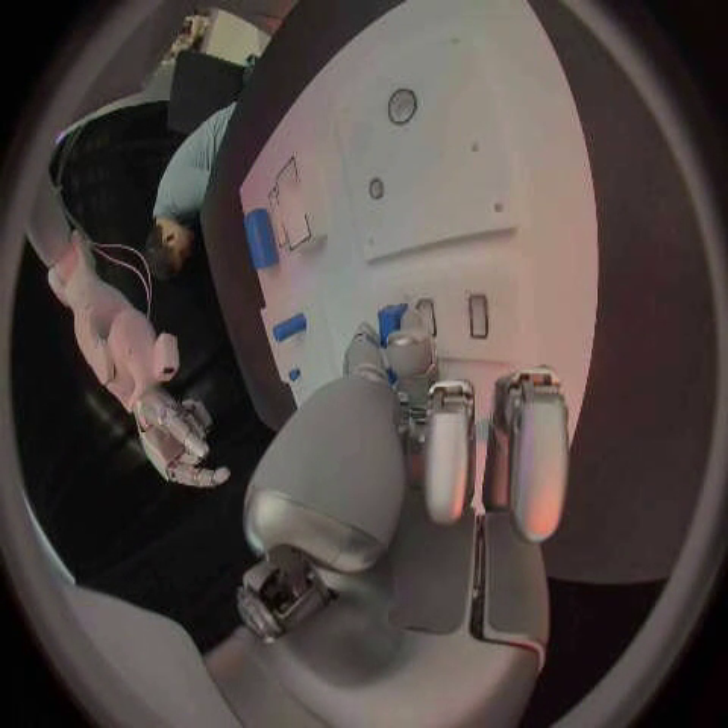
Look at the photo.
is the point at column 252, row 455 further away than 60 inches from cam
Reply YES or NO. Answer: NO
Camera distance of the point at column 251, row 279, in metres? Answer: 0.287 metres
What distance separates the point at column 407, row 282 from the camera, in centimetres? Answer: 14.4 centimetres
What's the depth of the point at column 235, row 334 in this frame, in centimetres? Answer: 40.2 centimetres
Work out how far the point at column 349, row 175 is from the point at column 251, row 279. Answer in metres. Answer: 0.230 metres
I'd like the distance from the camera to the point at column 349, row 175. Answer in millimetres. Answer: 135 millimetres
